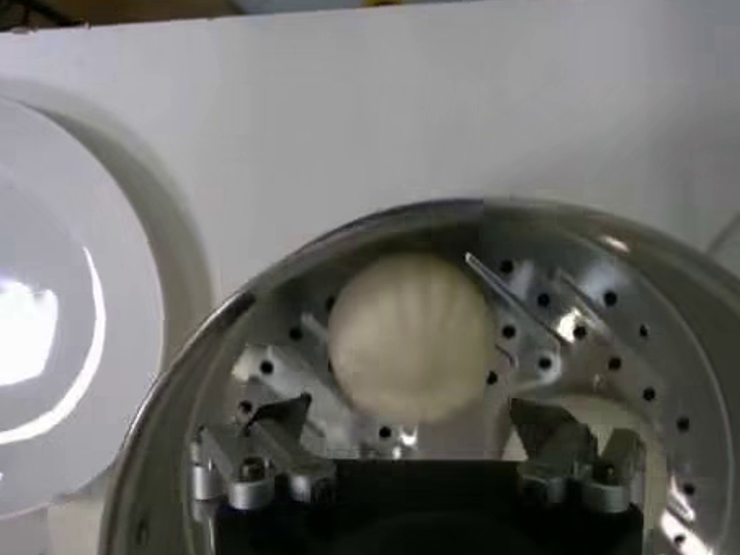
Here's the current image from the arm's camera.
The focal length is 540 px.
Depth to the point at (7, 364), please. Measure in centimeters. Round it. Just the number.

42

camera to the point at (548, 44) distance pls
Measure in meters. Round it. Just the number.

0.39

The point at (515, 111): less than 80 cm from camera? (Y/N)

Y

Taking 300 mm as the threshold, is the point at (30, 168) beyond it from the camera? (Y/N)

Y

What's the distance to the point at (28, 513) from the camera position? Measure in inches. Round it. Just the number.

17

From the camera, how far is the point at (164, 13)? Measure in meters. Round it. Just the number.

1.10

